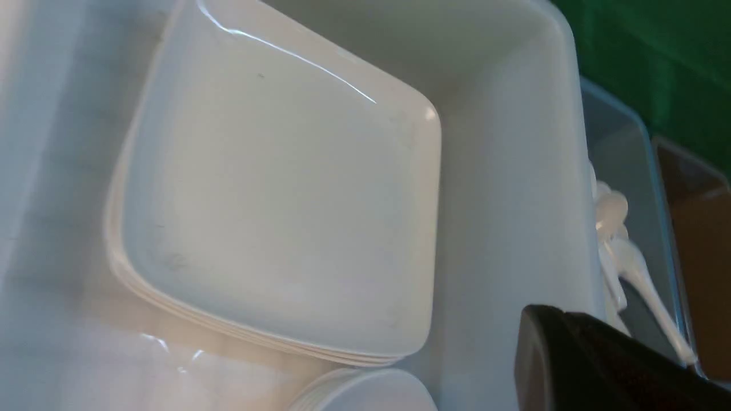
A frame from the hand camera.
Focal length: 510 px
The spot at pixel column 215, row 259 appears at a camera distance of 33.9 centimetres.
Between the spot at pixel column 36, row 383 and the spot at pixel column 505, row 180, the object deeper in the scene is the spot at pixel column 505, row 180.
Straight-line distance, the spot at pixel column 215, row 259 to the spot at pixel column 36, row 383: 11.9 centimetres.
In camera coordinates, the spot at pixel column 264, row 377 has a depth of 36.6 centimetres.
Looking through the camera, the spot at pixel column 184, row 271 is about 31.8 centimetres away.
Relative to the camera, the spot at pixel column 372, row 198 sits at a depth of 42.8 centimetres.
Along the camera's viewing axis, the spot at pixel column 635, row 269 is 57.1 centimetres out.
